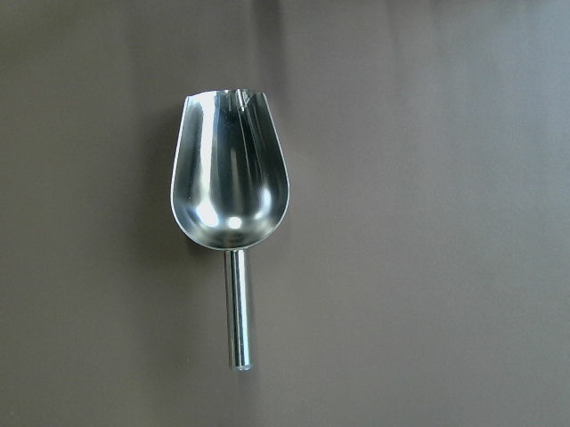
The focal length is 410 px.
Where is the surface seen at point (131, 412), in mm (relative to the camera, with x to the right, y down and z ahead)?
(-141, 183, 374)

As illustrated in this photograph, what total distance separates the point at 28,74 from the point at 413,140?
1.162 feet

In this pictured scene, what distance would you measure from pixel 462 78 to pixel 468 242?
149 millimetres

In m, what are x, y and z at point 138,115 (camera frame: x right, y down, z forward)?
(-0.134, -0.088, 0.373)

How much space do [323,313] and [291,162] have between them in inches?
5.56

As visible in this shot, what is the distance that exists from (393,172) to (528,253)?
0.14 meters

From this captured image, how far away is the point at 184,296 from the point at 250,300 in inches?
2.36

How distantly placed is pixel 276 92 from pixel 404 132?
4.82 inches

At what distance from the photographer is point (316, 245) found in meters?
0.38

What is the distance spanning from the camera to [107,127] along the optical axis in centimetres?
37.3

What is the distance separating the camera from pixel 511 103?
375mm

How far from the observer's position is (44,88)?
372 mm

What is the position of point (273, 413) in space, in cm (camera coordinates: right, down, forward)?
(-1.1, 18.4, 37.5)

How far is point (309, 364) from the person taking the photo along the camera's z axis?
0.38 meters

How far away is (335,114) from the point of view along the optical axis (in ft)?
1.23

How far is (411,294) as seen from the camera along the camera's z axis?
0.38 m

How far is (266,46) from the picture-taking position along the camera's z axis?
37.3cm

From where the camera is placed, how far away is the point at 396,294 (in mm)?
376
